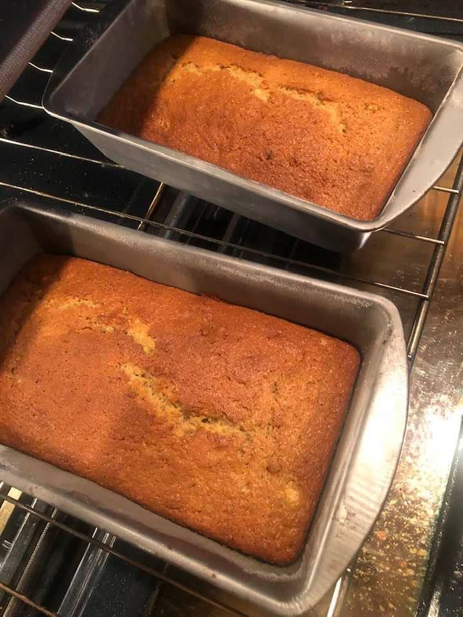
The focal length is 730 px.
- Could you tell me how long the baked loaf near (273, 120) is in the real world? (Unit: mm) Number only.
= 200
- Tell me the distance from the viewpoint to the baked loaf near (273, 120). (Unit: mm) Number only.
= 493
